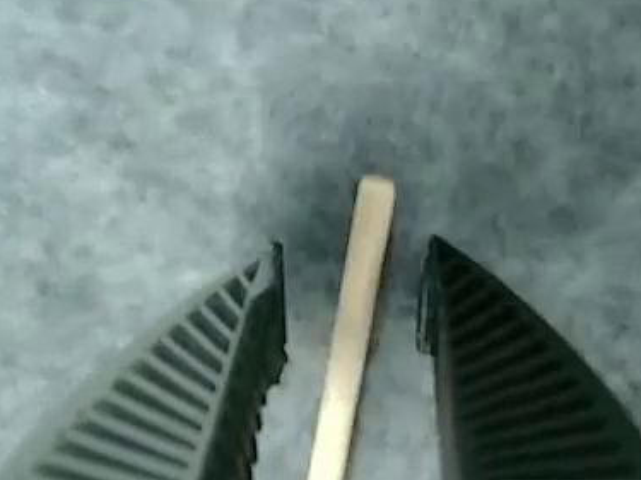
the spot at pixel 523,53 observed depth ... 4.4 in
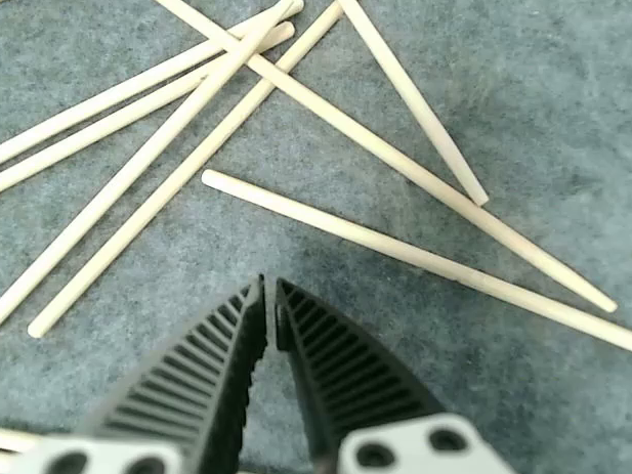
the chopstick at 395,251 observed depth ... 6.0 in
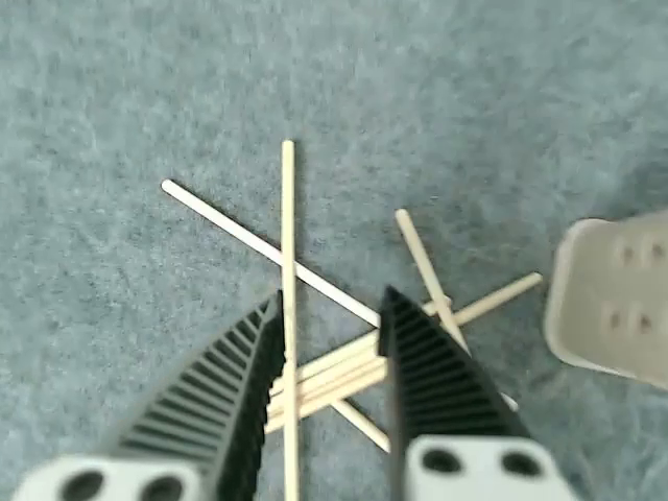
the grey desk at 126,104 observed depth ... 9.2 in
